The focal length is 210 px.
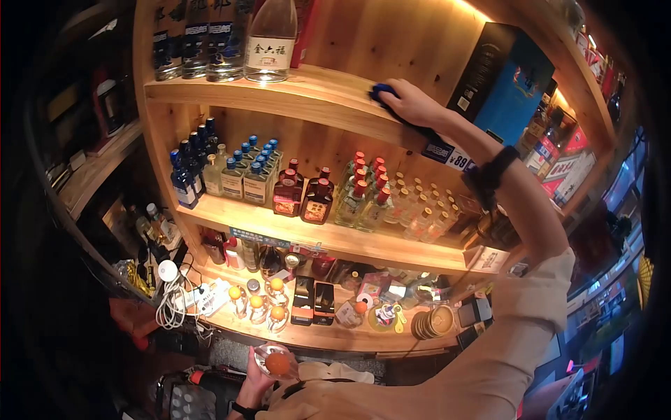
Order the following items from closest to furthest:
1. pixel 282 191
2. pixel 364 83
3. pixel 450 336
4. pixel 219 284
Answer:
pixel 364 83
pixel 282 191
pixel 219 284
pixel 450 336

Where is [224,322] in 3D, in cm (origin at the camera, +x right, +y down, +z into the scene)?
(-41.9, 43.6, 66.5)

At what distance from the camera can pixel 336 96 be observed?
31.5cm

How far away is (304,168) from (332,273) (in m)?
0.438

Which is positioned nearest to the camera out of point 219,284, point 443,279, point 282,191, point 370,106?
point 370,106

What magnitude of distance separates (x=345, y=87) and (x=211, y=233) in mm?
701

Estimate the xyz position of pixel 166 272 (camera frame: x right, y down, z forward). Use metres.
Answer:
(-0.634, 0.238, 0.607)

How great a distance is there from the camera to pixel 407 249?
0.623 meters

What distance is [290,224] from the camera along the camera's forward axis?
0.594 meters

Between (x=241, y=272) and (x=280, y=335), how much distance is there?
1.012 feet

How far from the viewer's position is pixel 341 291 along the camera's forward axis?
0.879m

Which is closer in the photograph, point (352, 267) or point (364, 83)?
point (364, 83)

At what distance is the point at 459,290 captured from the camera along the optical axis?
0.873 meters

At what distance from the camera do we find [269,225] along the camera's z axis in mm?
568

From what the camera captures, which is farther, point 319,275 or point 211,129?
point 319,275

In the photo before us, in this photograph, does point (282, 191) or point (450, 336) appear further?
point (450, 336)

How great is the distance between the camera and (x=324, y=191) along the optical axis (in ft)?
1.715

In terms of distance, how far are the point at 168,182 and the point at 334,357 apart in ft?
5.229

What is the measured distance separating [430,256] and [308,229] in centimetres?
39.6

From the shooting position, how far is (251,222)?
1.831ft

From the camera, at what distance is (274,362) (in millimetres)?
292

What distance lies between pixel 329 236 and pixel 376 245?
0.140 meters

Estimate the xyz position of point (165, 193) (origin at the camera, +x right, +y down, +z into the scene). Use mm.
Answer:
(-455, -44, 447)
